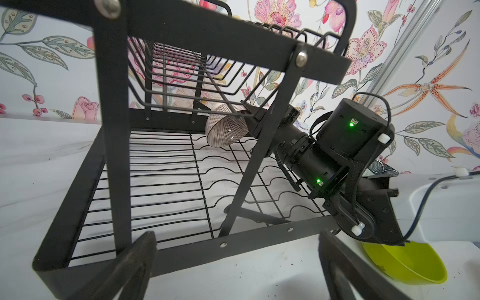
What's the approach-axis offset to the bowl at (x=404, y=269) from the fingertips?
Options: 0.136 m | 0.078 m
0.078 m
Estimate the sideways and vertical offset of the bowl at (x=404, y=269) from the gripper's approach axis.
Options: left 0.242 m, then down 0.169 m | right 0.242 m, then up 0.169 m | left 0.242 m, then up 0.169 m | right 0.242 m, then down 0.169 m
right 0.242 m, then down 0.169 m
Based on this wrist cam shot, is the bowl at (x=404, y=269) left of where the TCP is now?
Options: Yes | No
No
